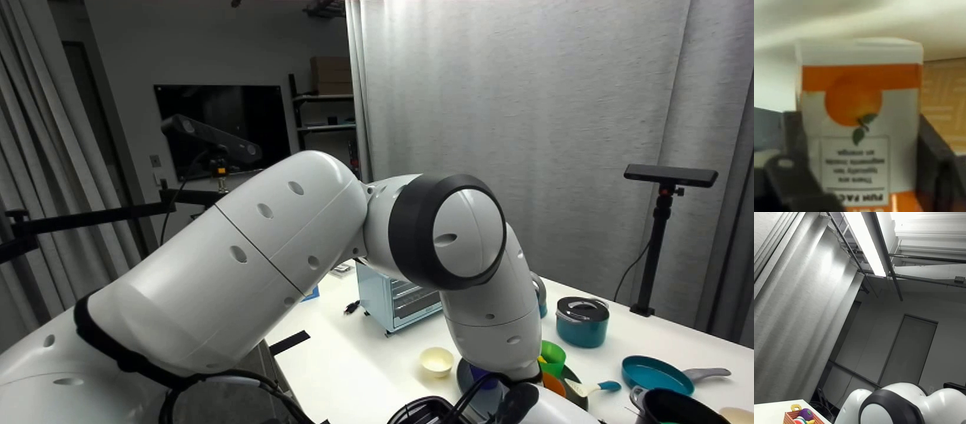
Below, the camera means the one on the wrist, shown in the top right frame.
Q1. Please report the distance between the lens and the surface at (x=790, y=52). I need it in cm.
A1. 28.0 centimetres

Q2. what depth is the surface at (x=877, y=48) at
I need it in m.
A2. 0.149 metres

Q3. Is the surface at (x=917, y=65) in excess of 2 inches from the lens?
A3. yes

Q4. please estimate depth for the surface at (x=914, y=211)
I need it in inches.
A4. 6.2 inches

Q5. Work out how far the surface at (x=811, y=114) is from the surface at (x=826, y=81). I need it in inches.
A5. 0.5 inches

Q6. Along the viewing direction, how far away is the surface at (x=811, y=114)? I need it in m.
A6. 0.149 metres

